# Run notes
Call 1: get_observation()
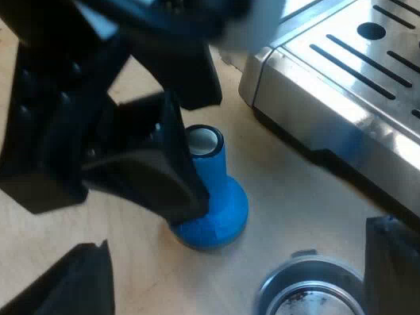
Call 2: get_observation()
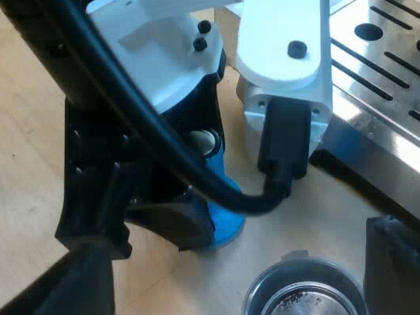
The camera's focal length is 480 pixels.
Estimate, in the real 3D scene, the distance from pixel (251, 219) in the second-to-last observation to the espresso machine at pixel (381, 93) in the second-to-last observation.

108 mm

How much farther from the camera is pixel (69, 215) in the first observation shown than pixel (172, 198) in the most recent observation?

107 mm

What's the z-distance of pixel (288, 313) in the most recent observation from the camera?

240 mm

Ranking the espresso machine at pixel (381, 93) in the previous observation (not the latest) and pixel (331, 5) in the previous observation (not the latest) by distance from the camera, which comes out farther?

Pixel (331, 5) in the previous observation (not the latest)

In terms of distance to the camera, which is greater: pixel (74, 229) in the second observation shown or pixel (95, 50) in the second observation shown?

Pixel (74, 229) in the second observation shown

